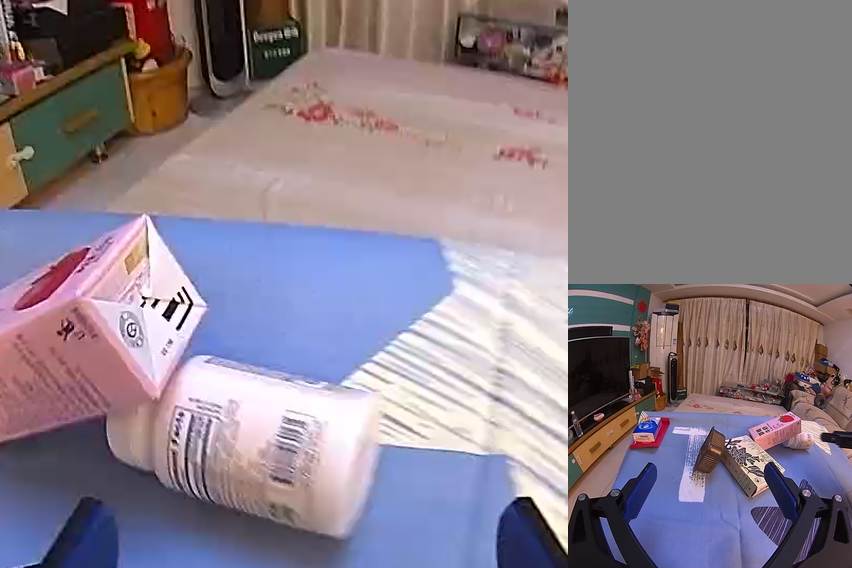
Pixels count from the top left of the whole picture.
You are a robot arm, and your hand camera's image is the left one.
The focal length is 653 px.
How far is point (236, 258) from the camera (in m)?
0.295
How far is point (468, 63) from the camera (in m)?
2.149
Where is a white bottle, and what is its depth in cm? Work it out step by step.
Position in the image: (251, 439)
Edge pixels: (228, 507), (257, 368)
Apparent size = sqrt((257 - 228)^2 + (507 - 368)^2) = 142 px
Real size: about 4.5 cm
Depth = focal length * real size / apparent size = 653 * 4.5 / 142 = 20.7 cm
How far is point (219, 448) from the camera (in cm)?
19.3
